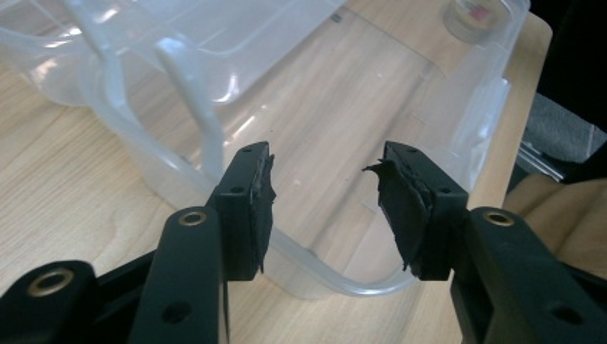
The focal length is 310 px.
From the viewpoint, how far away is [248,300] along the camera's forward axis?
211mm

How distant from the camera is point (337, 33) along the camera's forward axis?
35.1cm

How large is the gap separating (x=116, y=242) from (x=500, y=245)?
22.4 cm

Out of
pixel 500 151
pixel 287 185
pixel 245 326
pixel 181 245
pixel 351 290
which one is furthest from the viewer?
pixel 500 151

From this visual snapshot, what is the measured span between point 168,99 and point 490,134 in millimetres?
247

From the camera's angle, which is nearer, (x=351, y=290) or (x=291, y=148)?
(x=351, y=290)

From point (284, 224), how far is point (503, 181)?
228 millimetres

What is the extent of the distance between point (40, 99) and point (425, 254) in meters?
0.30

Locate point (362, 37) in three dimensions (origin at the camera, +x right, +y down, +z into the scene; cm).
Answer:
(6.8, -15.5, 35.7)

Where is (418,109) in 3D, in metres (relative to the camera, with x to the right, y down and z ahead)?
(0.121, -0.066, 0.326)

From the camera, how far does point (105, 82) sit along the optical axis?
5.53 inches

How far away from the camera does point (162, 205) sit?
22.6 cm

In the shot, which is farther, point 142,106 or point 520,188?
point 520,188

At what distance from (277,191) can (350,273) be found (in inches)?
3.32

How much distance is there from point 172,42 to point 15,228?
0.19 metres

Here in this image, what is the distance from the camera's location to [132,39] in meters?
0.28

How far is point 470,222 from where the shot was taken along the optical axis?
2.86 inches

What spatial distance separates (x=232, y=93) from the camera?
0.928ft

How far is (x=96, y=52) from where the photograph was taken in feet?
0.44

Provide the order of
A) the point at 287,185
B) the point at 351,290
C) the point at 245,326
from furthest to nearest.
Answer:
the point at 287,185, the point at 245,326, the point at 351,290

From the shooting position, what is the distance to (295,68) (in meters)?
0.31

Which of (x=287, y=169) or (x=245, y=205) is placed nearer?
(x=245, y=205)

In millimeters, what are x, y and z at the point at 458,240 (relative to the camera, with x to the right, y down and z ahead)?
(39, 17, 78)
